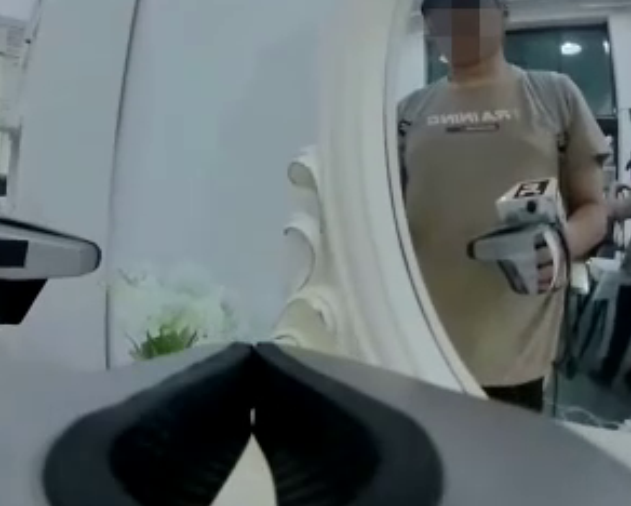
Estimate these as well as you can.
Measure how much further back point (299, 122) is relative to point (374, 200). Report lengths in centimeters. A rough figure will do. about 10 cm
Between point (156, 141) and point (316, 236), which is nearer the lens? point (316, 236)
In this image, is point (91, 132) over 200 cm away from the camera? no
